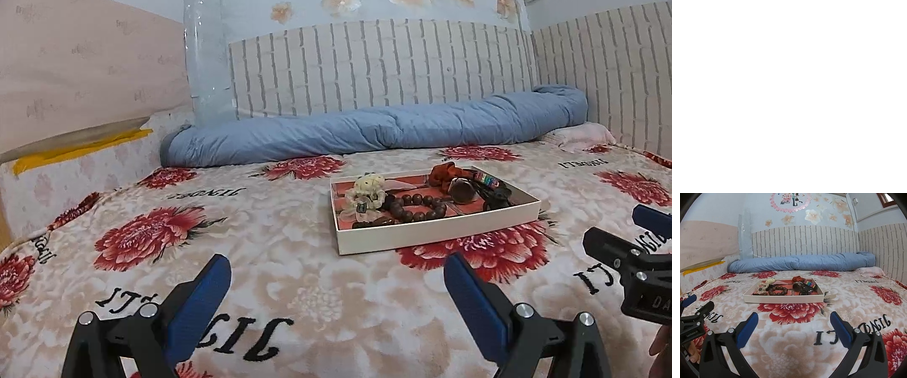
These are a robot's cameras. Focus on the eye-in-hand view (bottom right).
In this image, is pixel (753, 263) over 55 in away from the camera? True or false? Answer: False
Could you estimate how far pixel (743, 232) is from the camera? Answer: 46.0 in
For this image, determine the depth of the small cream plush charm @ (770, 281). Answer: 19.1 in
